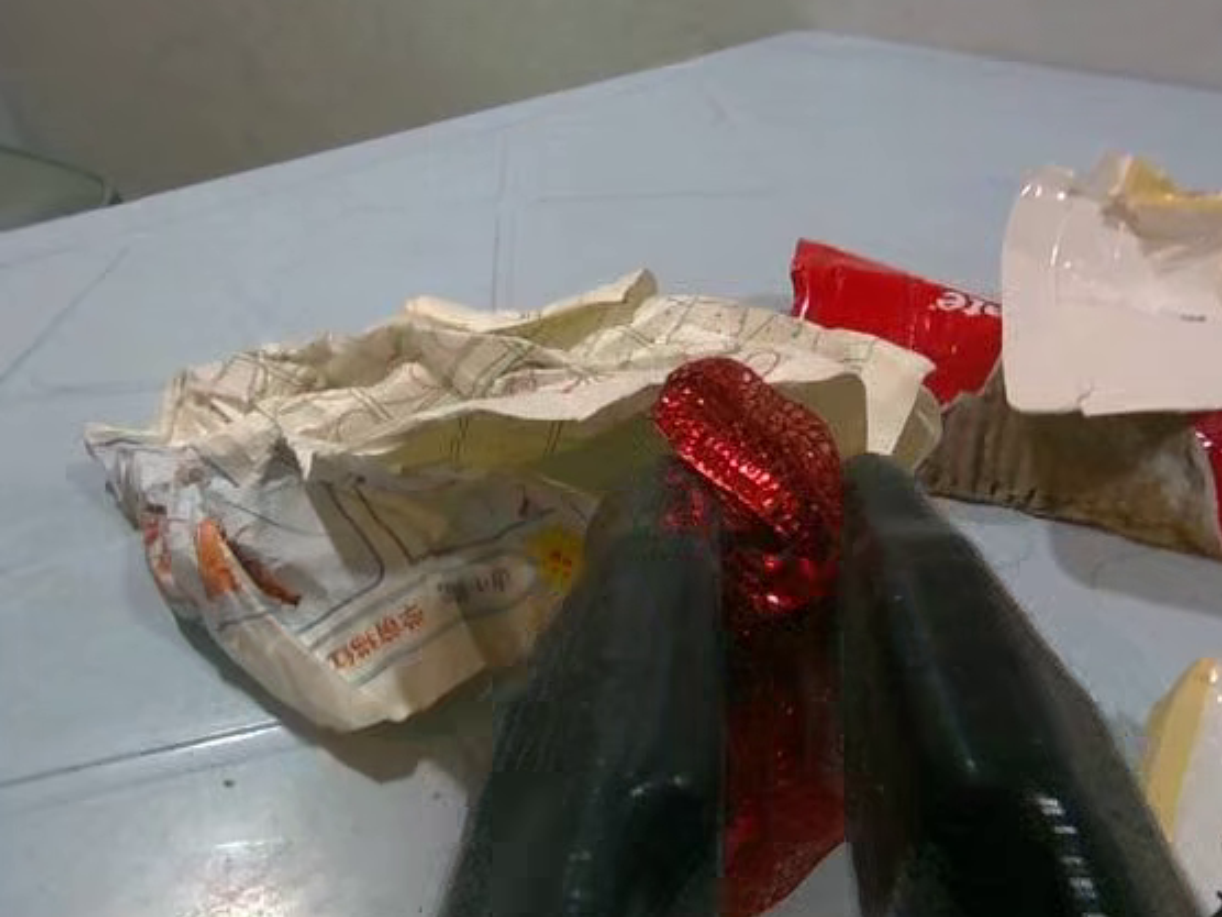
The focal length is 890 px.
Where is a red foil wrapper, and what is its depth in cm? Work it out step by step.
Pixel: (770, 456)
Edge pixels: (737, 364), (807, 874)
Size in the image = sqrt((807 - 737)**2 + (874 - 364)**2) = 515 px
Physical size ~ 5.9 cm
Distance from the camera = focal length * physical size / size in the image = 890 * 5.9 / 515 = 10.2 cm
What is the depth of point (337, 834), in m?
0.125
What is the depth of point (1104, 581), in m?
0.178
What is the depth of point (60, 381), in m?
0.220
